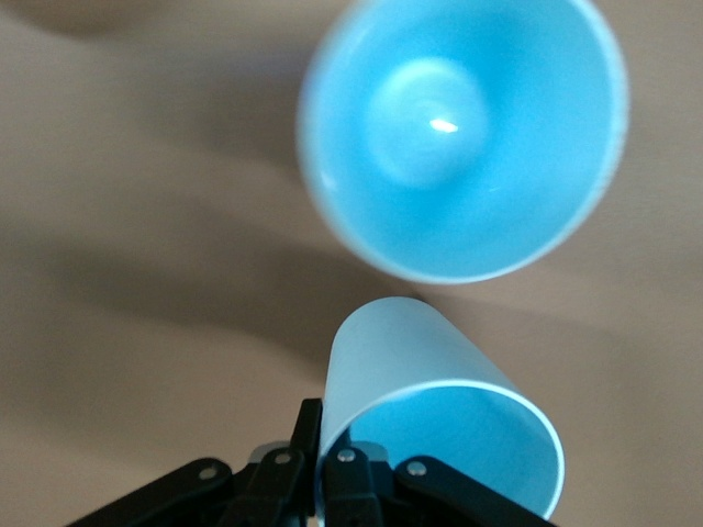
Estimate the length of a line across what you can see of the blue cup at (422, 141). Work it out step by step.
Actual size ≈ 13.9 cm
Edge pixels: (298, 141), (623, 141)
Size in the image = 623 - 298 = 325 px
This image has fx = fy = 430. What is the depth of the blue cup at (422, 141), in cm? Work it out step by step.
Distance = focal length * actual size / size in the image = 430 * 13.9 / 325 = 18.4 cm
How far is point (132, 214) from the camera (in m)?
0.204
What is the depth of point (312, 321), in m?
0.219
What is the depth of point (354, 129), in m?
0.181
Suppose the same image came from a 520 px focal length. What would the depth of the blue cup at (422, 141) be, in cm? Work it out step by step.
Distance = focal length * actual size / size in the image = 520 * 13.9 / 325 = 22.2 cm
